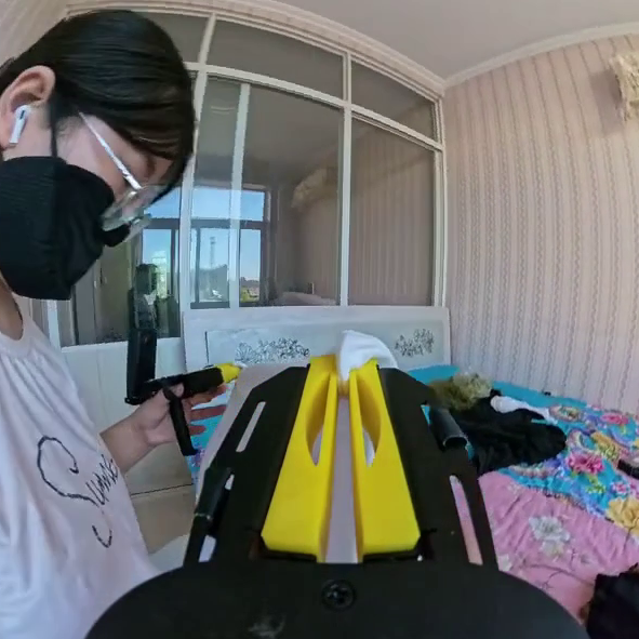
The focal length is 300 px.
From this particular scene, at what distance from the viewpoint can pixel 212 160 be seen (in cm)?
123.5

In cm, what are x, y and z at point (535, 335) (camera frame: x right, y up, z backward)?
(123.9, -6.2, -147.4)

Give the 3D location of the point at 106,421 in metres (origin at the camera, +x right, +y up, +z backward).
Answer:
(-0.986, -0.433, -1.144)

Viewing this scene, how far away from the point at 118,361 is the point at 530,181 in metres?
2.352

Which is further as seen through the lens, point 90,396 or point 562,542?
point 90,396

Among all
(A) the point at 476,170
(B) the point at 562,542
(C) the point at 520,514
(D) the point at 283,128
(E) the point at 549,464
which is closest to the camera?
(B) the point at 562,542

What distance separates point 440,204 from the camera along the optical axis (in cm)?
194.4

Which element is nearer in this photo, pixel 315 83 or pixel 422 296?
pixel 315 83

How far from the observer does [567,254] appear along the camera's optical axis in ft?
4.249

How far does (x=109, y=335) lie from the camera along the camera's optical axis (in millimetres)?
1284

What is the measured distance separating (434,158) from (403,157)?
0.854 feet

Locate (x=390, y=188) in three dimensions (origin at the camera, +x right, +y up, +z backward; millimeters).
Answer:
(450, 854, -1852)

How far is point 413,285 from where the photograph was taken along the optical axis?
6.657 feet

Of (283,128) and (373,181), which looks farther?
(373,181)

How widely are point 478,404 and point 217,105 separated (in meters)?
1.821

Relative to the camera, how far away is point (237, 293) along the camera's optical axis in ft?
4.594

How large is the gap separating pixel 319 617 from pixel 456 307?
2129mm

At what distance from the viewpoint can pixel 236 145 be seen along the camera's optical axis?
1273 millimetres

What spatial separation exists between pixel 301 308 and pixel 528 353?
4.367ft

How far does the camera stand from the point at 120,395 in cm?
119.0

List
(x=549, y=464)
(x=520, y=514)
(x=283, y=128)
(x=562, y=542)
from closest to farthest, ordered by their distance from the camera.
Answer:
(x=562, y=542), (x=520, y=514), (x=549, y=464), (x=283, y=128)

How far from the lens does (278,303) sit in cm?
155.1

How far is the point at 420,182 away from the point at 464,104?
68.0 centimetres
